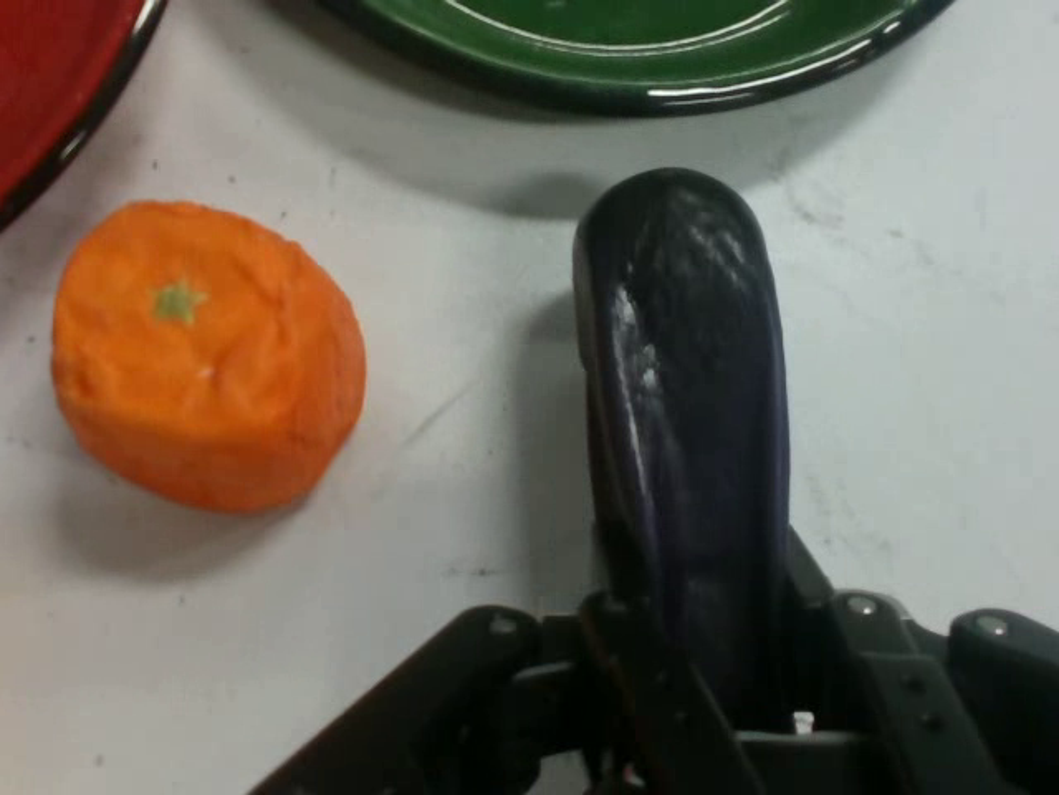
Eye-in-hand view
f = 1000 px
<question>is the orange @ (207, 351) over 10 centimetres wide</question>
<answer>No.</answer>
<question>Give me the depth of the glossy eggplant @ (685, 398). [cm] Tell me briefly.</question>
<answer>Somewhere near 16.7 centimetres.</answer>
